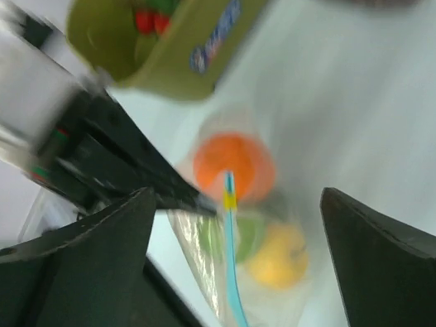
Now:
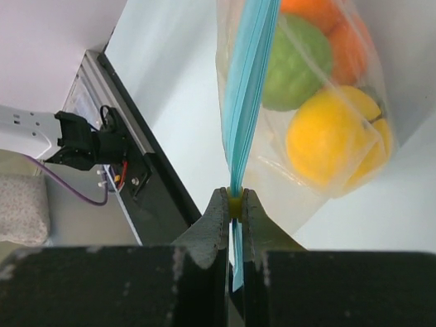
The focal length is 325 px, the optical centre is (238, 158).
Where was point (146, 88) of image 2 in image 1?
hidden
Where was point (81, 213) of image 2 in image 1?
hidden
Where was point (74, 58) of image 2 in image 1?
hidden
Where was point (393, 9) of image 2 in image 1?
[318, 132]
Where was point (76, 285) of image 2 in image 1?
on the gripper
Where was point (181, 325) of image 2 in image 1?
on the gripper
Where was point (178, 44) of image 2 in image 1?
hidden
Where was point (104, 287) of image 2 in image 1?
on the gripper
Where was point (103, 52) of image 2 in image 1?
hidden
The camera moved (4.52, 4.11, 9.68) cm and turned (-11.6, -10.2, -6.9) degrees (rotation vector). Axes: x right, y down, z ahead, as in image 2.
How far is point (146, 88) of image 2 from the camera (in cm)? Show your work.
Match in image 1: hidden, so can't triangulate
Estimated depth ≈ 60.6 cm
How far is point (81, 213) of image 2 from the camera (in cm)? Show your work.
Match in image 1: hidden, so can't triangulate
Estimated depth ≈ 74.6 cm
